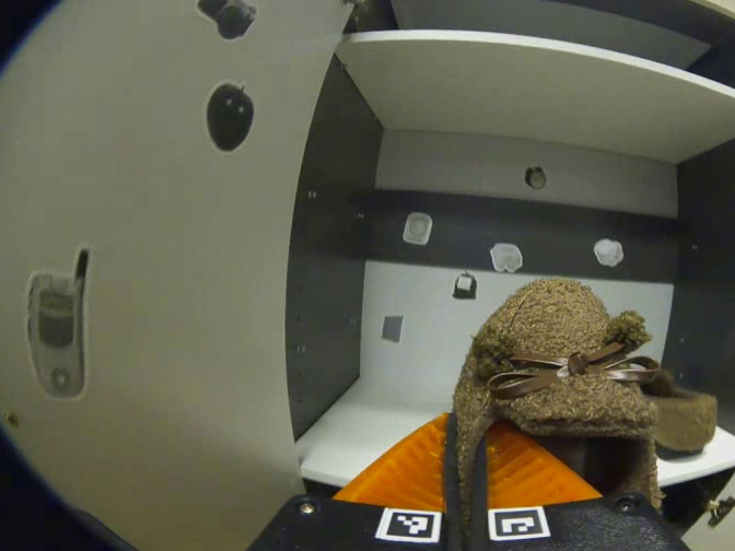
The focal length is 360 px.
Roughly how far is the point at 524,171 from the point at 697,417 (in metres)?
0.419

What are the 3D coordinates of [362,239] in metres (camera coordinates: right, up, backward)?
(-0.008, 0.055, -0.482)

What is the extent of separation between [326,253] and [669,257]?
0.491 meters

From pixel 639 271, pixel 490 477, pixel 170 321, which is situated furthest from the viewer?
pixel 639 271

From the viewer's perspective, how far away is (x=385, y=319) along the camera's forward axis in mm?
509

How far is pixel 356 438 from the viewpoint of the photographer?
338 mm

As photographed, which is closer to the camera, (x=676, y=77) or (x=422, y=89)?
(x=676, y=77)

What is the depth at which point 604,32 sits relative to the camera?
281 mm

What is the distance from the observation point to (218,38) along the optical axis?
12.3 cm

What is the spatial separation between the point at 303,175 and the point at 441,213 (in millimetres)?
243

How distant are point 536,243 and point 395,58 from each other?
1.083ft

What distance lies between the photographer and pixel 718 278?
0.271m

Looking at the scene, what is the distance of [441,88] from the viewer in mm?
332

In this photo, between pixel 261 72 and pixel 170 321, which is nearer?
pixel 170 321

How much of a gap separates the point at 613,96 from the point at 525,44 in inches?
5.19

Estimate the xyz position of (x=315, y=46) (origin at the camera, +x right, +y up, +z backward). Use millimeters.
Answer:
(-54, 191, -210)

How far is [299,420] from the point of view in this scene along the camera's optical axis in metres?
0.324

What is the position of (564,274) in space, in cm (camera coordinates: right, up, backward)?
(27.3, -0.1, -43.2)

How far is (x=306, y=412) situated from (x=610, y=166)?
548 mm

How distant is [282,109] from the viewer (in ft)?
0.666

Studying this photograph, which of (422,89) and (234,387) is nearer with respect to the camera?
(234,387)

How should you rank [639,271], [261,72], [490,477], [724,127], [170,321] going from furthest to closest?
[639,271] > [724,127] > [261,72] > [170,321] > [490,477]

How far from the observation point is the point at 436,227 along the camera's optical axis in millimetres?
476
